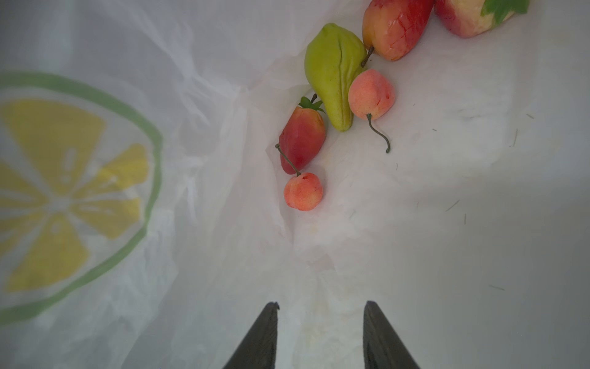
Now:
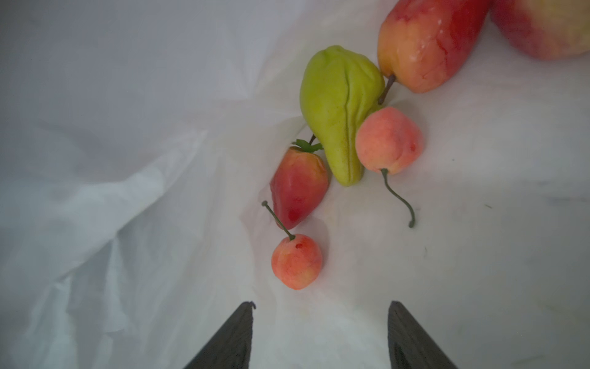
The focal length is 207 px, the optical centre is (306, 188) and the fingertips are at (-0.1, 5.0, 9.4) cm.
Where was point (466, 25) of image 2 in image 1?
[417, 12]
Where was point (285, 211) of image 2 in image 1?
[292, 157]
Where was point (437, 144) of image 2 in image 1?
[403, 96]
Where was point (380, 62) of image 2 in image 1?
[363, 37]
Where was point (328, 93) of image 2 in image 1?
[326, 57]
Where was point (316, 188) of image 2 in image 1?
[316, 137]
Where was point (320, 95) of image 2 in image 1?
[321, 59]
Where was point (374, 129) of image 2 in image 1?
[361, 82]
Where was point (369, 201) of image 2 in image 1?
[358, 142]
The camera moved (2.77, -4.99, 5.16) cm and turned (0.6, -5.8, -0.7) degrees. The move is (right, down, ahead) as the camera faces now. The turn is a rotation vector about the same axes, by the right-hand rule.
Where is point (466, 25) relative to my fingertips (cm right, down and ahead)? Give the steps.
In image 1: (417, 12)
Lens distortion: small, but non-square pixels can throw off triangulation
Depth ≈ 11.0 cm
Right of the camera ≈ 8.5 cm
Down from the camera ≈ -8.2 cm
From the fingertips = (right, down, depth) - fingertips = (8.5, -8.2, 11.0) - (-0.1, 5.0, 9.4) = (8.6, -13.2, 1.6) cm
Between the fingers? no
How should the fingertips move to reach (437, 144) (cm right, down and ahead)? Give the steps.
In image 1: (403, 96)
Lens distortion: small, but non-square pixels can throw off triangulation
Depth ≈ 12.9 cm
Right of the camera ≈ 8.1 cm
Down from the camera ≈ -2.6 cm
From the fingertips = (right, down, depth) - fingertips = (8.1, -2.6, 12.9) - (-0.1, 5.0, 9.4) = (8.2, -7.6, 3.5) cm
Between the fingers? no
